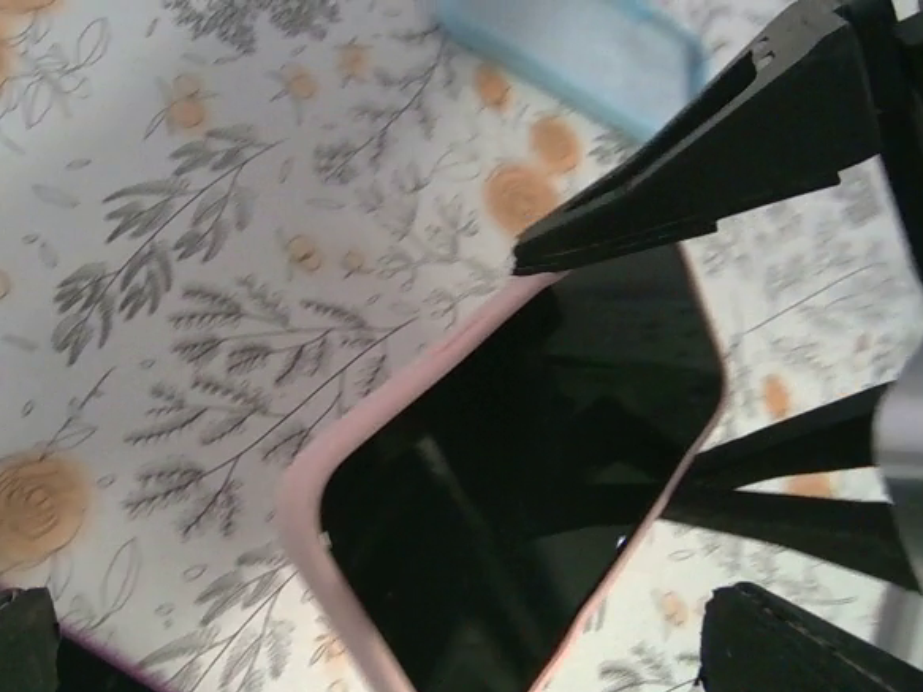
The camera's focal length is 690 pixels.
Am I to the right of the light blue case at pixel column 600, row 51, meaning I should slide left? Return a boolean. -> False
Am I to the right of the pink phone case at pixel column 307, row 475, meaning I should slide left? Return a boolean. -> True
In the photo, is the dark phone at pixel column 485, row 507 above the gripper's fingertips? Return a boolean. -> True.
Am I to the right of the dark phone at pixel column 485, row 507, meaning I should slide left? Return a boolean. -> False
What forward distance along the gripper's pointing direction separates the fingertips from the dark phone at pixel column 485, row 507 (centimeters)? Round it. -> Moving straight along its axis, the tool tip reaches the level of the dark phone at pixel column 485, row 507 after 7 cm.
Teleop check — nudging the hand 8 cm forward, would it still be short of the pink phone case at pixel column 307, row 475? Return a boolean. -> False
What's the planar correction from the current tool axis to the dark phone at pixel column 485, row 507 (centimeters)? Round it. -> The in-plane displacement from the gripper axis to the dark phone at pixel column 485, row 507 amounts to 3 cm right and 3 cm down.
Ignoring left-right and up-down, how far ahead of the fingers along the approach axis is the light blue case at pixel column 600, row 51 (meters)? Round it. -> Moving straight along its axis, the tool tip reaches the level of the light blue case at pixel column 600, row 51 after 0.30 m.
